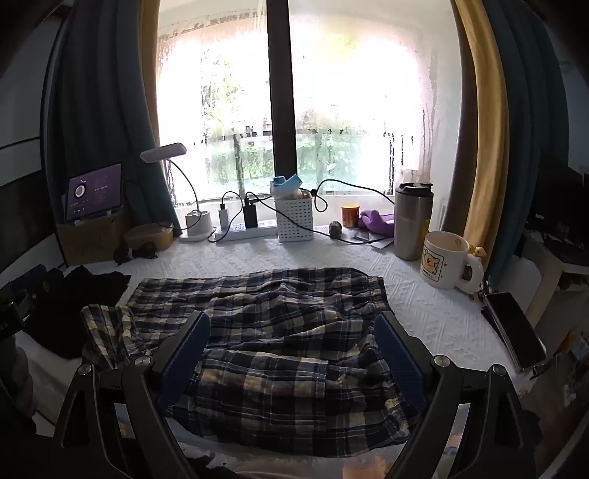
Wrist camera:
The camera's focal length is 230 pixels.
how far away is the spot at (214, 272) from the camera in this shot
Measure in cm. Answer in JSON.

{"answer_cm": 48.4}

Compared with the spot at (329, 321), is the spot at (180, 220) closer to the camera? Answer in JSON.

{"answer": false}

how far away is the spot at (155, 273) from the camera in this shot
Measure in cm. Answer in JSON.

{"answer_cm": 48.7}

